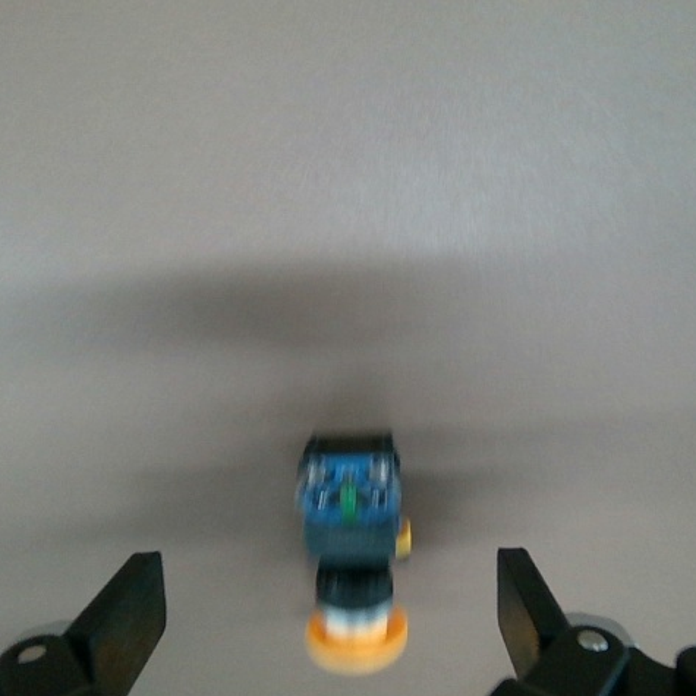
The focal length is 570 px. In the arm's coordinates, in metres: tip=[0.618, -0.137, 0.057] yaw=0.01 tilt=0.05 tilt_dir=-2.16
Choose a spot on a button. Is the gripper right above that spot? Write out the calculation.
Button: at (352, 551)
Where the gripper would land: (339, 510)
Gap right in the image ≈ 0.005 m
Gap up in the image ≈ -0.016 m
Image right, in the arm's axes = (cos(yaw), sin(yaw)) = (cos(0.01), sin(0.01)) = (1.000, 0.010)
Image up, in the arm's axes = (-sin(yaw), cos(yaw)) = (-0.010, 1.000)
Move = gap right × image right + gap up × image up = 0.005 × (1.000, 0.010) + (-0.016) × (-0.010, 1.000) = (0.005, -0.016) m
New position = tip + move = (0.618, -0.137) + (0.005, -0.016) = (0.623, -0.153) m
Distance to move = √(0.005² + (-0.016)²) = 0.017 m
Lined up (within 0.02 m)? 0.017 < 0.02, so yes
